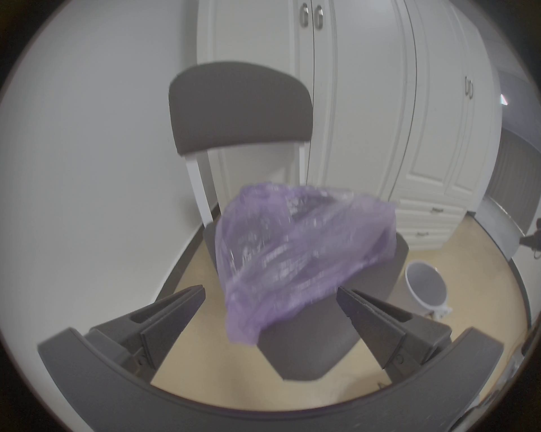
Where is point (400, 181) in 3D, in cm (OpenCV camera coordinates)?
(57.2, -15.4, 49.8)

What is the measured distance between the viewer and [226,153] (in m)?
0.530

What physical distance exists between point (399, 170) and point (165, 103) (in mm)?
1068

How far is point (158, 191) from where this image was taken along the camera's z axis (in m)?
0.533

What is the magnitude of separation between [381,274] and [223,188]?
615 mm

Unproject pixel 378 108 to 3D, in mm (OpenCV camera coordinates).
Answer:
(376, -375, 360)

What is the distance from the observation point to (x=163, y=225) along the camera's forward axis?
1.874 ft

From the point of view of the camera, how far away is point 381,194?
21.64 inches

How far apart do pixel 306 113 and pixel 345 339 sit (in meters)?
0.517

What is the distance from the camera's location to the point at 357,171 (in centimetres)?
51.1

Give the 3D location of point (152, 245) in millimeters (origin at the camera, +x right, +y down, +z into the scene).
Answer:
(-497, 121, 504)

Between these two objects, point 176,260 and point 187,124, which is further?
point 176,260

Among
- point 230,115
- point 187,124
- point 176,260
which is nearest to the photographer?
point 187,124

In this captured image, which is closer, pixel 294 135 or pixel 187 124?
pixel 187 124

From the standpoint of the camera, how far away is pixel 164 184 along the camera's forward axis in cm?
56.7

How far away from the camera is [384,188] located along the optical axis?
1.747 feet

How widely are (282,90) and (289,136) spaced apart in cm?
12.9

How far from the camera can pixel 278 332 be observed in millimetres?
149

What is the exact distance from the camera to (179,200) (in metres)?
0.678

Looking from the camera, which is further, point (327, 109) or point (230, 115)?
point (327, 109)

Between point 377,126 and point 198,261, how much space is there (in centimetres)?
105.1

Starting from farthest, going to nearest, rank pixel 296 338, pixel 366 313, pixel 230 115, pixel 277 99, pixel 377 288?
pixel 277 99, pixel 230 115, pixel 377 288, pixel 296 338, pixel 366 313

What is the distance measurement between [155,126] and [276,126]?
1.755ft
